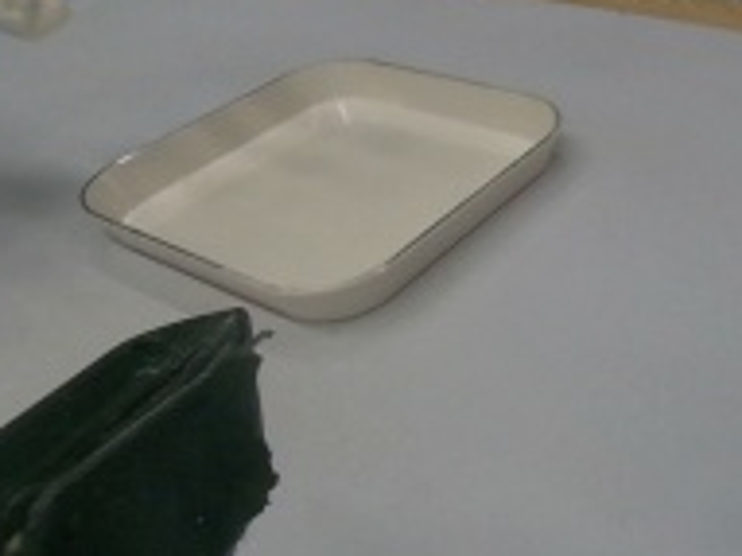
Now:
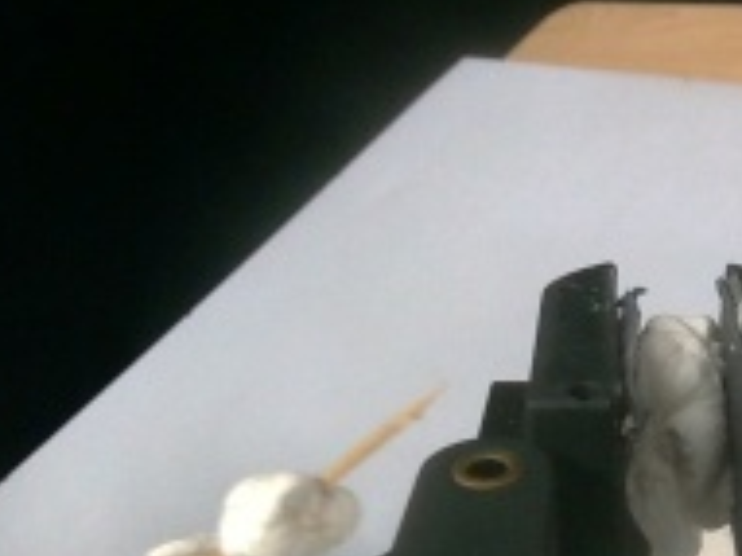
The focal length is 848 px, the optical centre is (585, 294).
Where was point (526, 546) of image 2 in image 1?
on the gripper
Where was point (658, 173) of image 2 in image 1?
[330, 15]
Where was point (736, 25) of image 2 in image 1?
out of view
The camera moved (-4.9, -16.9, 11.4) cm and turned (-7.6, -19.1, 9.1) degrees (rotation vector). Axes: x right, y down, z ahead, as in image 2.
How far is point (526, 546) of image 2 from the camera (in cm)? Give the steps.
In image 1: it moves with the camera, so can't triangulate
Depth ≈ 6.2 cm
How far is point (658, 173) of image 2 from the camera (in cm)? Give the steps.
In image 1: (330, 15)
Lens distortion: small
Without the rotation = (330, 15) rotated by (7.6, 19.1, -9.1) degrees = (565, -76)
Shift in y = -76 - 173 = -249 px
Pixels from centre = -76 - 294 = -370 px
Depth = (focal length · move down - pixels from centre · move ahead) / shift = (848 · (-16.9) - (-370) · 11.4) / (-249) = (-14331.2 - (-4218)) / (-249) = -10113.2 / (-249) = 40.6 cm
